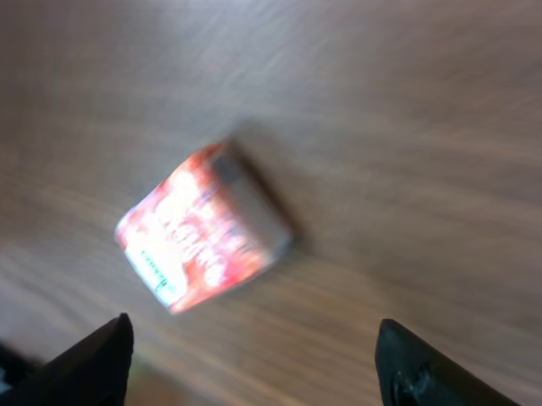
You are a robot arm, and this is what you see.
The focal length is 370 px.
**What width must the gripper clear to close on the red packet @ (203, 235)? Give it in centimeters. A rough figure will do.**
5 centimeters

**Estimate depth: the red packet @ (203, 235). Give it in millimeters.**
156 millimeters

